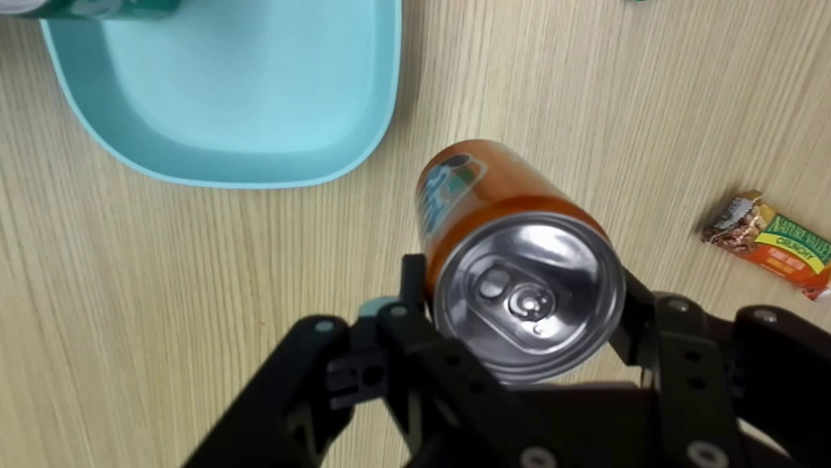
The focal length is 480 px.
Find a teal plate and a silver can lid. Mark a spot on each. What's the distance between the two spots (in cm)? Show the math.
Teal plate: at (232, 95), depth ≈ 29.7 cm
Silver can lid: at (529, 294), depth ≈ 13.8 cm
Gap in the image plane ≈ 18.2 cm
Depth gap = 29.7 − 13.8 = 15.9 cm
Straight-line distance = √(gap in the image plane² + depth gap²) = √(18.2² + 15.9²) = 24.2 cm
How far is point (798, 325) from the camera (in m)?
0.115
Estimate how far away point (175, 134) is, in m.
0.303
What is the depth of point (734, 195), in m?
0.352
